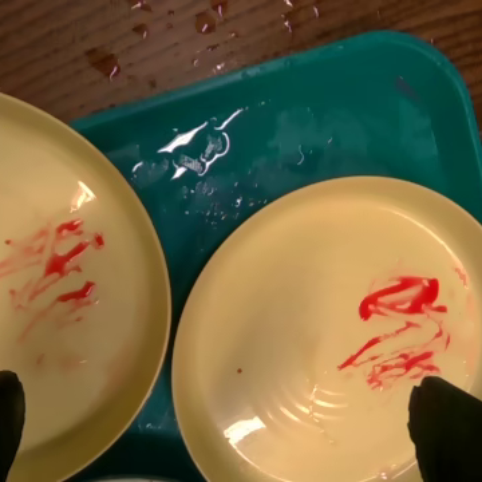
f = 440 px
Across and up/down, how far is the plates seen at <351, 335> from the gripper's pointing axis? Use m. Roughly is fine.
right: 0.07 m, then down: 0.07 m
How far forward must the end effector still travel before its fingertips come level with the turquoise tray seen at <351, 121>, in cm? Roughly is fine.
~16 cm
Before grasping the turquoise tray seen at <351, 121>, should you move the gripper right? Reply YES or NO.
YES
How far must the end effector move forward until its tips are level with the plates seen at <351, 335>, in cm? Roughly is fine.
~12 cm
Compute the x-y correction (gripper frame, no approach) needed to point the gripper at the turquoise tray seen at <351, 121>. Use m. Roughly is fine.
right: 0.07 m, then up: 0.03 m
